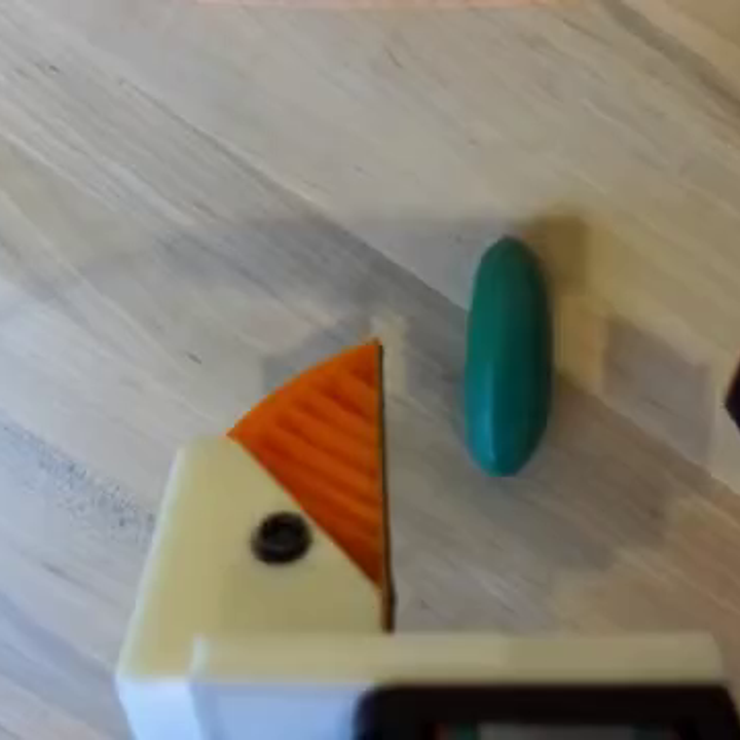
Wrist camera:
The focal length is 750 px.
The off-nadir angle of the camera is 5°.
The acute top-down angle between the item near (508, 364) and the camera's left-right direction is 90°.
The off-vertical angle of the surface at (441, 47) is 90°.
